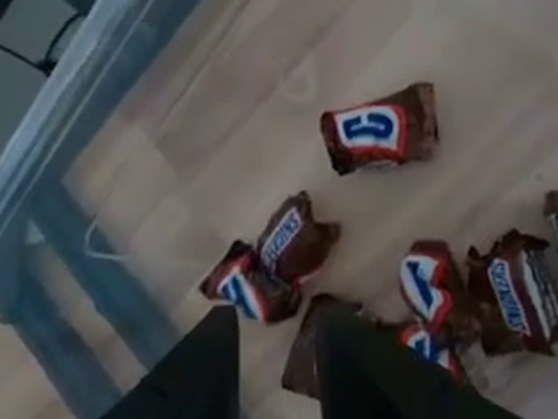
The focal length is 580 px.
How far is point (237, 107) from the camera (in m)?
0.296
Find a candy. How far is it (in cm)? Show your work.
Position in the image: (380, 134)
Opposite edges: (325, 145), (435, 117)
Size in pixels = √((435 − 325)² + (145 − 117)²) = 114 px
Physical size ≈ 4.9 cm
Depth = focal length × physical size ÷ size in pixels = 580 × 4.9 ÷ 114 = 24.9 cm
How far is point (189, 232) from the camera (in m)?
0.308
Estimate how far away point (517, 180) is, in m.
0.241
